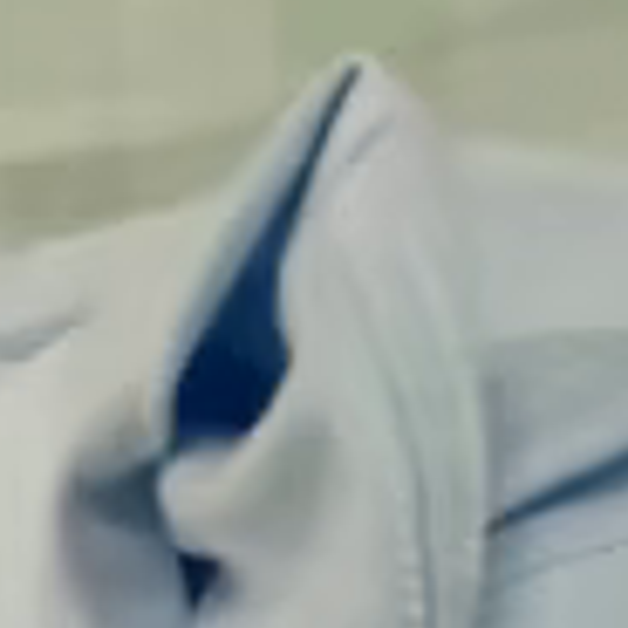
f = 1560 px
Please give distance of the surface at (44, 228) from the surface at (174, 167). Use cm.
4.0 centimeters.
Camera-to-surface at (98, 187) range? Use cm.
35.2 centimeters.
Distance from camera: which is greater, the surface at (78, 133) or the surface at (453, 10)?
The surface at (78, 133).
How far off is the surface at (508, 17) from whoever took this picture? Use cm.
29.3 centimeters.
